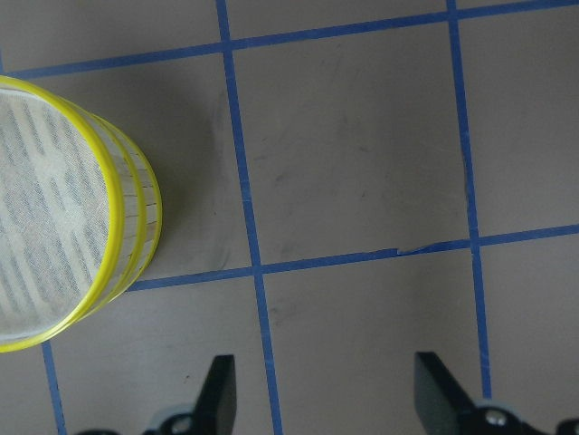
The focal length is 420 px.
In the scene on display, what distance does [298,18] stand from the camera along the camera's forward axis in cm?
43.1

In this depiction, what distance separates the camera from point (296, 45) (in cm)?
43.3

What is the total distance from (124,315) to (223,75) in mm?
280

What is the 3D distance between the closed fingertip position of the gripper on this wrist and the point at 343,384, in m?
0.335

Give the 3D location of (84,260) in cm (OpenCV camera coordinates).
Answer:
(-18.3, 4.0, 36.2)

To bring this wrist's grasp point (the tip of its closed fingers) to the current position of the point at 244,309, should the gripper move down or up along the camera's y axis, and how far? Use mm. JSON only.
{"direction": "down", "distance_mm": 44}

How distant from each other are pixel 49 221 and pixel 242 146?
0.636ft

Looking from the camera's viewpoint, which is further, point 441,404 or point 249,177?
point 249,177

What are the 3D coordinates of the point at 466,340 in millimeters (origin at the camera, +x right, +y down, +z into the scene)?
(189, 138, 461)

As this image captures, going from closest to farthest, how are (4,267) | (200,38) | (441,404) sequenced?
(441,404) < (4,267) < (200,38)

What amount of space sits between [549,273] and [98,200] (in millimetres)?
463

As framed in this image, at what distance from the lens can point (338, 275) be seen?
1.491 ft

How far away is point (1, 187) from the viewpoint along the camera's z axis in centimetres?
35.8

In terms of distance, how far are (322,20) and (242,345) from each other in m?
0.357

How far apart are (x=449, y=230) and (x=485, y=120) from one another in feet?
0.401

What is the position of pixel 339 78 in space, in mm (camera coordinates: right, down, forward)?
(47, -142, 436)

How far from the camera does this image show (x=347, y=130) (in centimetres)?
44.1

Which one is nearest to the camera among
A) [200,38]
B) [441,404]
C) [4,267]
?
[441,404]

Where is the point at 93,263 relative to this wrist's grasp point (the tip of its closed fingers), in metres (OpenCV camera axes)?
(-0.185, -0.018, 0.203)

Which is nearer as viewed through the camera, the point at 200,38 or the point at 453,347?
the point at 200,38

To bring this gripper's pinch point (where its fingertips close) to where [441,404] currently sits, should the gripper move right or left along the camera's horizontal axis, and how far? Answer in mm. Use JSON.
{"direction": "right", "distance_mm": 32}

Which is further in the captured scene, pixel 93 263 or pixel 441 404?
pixel 93 263

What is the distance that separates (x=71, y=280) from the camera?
36.3 centimetres

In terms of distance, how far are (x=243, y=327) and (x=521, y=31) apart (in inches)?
16.93

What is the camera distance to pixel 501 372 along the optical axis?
0.464 m

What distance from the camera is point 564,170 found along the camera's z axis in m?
0.445

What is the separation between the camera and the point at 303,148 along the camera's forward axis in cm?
44.3
